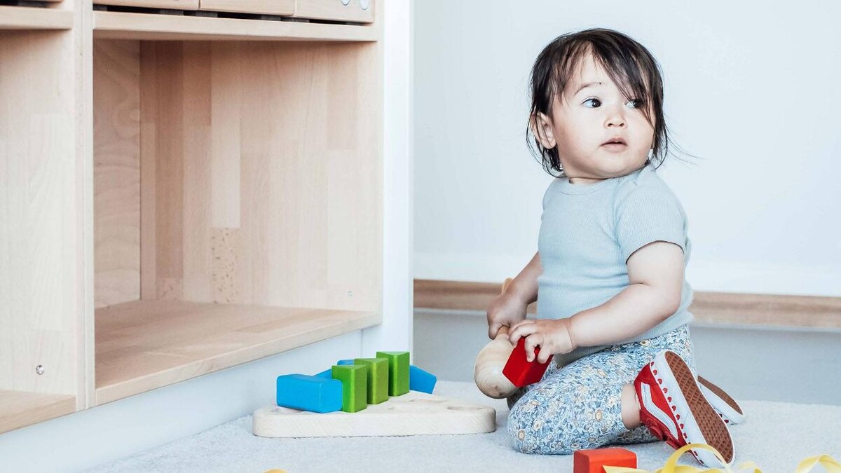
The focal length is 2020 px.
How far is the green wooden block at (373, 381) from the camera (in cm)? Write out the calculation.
Edges: (371, 358), (371, 404)
Actual span ≈ 5.3 cm
Span in pixels = 404 − 358 = 46 px
Depth = focal length × actual span ÷ span in pixels = 2020 × 5.3 ÷ 46 = 232.7 cm
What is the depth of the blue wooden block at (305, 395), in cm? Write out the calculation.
Edges: (275, 391), (342, 396)
Actual span ≈ 7.5 cm
Span in pixels = √((342 − 275)² + (396 − 391)²) = 67 px
Depth = focal length × actual span ÷ span in pixels = 2020 × 7.5 ÷ 67 = 226.1 cm
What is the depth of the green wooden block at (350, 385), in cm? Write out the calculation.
Edges: (349, 364), (349, 412)
Actual span ≈ 5.4 cm
Span in pixels = 412 − 364 = 48 px
Depth = focal length × actual span ÷ span in pixels = 2020 × 5.4 ÷ 48 = 227.2 cm
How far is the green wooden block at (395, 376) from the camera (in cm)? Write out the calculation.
Edges: (392, 351), (392, 396)
Actual span ≈ 5.2 cm
Span in pixels = 396 − 351 = 45 px
Depth = focal length × actual span ÷ span in pixels = 2020 × 5.2 ÷ 45 = 233.4 cm
